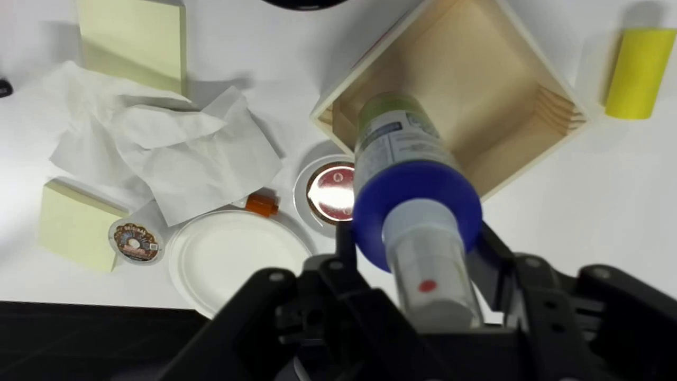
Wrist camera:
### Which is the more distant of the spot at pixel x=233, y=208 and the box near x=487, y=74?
spot at pixel x=233, y=208

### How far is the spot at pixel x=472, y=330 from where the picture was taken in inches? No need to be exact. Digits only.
4

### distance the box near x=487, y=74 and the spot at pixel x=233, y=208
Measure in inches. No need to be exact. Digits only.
10

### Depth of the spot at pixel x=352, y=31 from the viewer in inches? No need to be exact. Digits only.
12

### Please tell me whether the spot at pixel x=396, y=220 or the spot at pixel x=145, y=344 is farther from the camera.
spot at pixel x=145, y=344

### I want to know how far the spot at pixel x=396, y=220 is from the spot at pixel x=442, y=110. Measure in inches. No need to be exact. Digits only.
8

